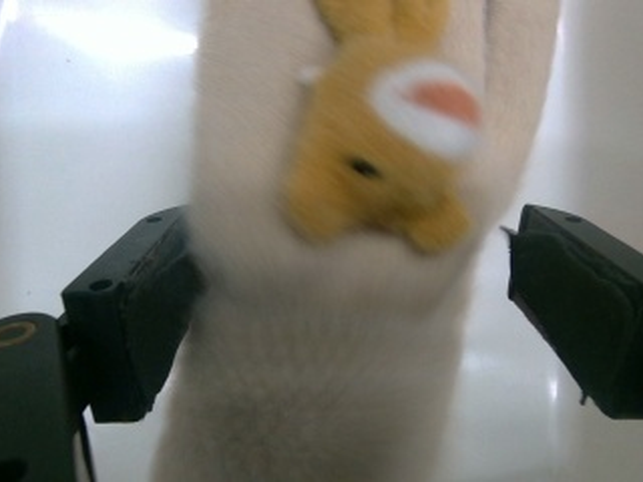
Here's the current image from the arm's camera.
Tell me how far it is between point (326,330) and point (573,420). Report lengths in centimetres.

about 12.2 cm

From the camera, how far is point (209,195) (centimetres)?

about 8.9 cm

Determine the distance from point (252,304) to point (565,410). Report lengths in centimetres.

about 13.3 cm

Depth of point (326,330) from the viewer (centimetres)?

about 9.2 cm

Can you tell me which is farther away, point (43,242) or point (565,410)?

point (565,410)

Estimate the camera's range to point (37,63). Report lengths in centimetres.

about 12.4 cm

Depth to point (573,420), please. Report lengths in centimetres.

about 15.8 cm

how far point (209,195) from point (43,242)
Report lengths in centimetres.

about 6.9 cm

